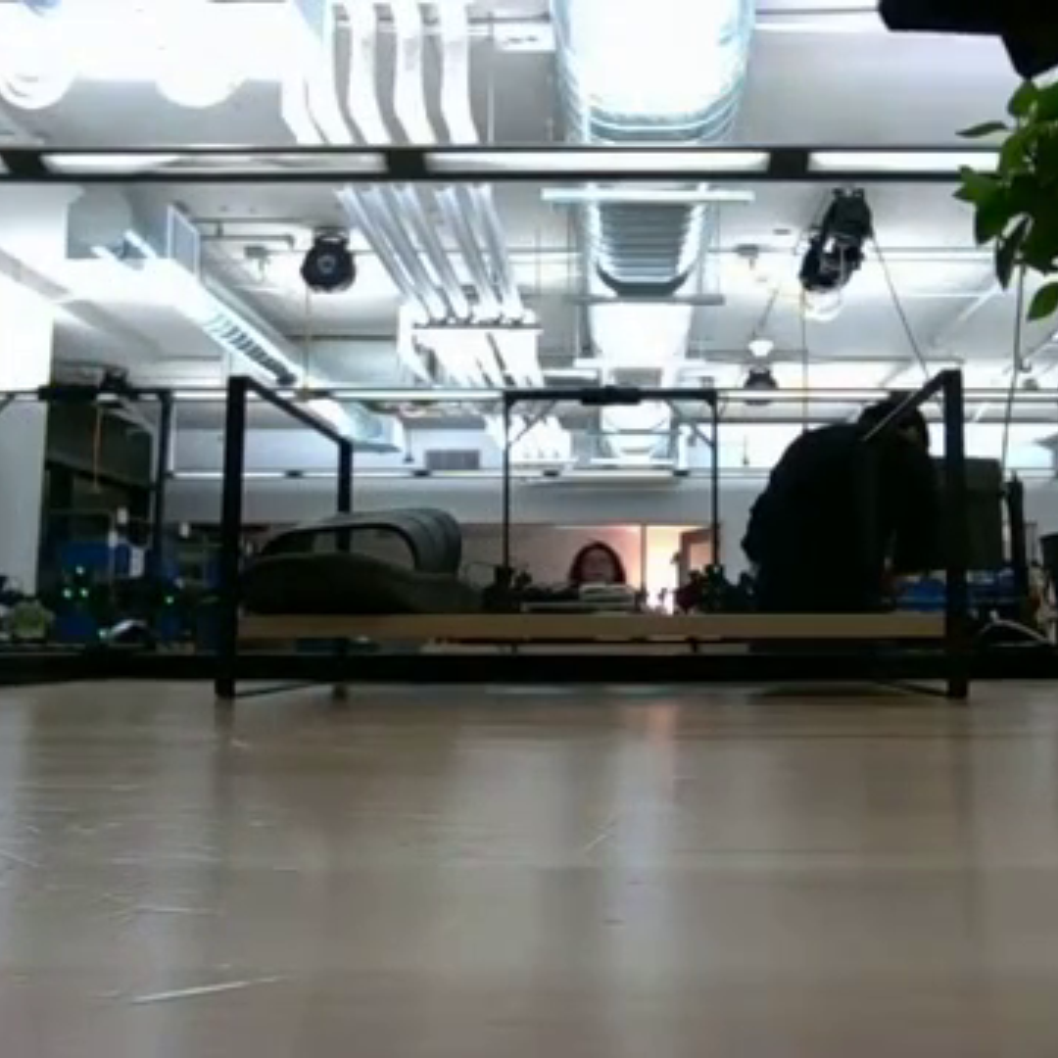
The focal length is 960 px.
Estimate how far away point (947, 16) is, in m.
0.34
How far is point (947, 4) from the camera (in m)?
0.34
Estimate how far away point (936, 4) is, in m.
0.34
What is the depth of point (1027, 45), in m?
0.42
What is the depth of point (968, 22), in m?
0.35
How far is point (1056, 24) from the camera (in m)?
0.36
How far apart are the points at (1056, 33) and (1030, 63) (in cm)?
4.3
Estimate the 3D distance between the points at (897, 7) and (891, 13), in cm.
0.3
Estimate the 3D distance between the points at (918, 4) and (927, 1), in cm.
0.3
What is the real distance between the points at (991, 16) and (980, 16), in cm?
0.5
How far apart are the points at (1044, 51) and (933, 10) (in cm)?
7.8
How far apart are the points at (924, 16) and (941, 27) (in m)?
0.01
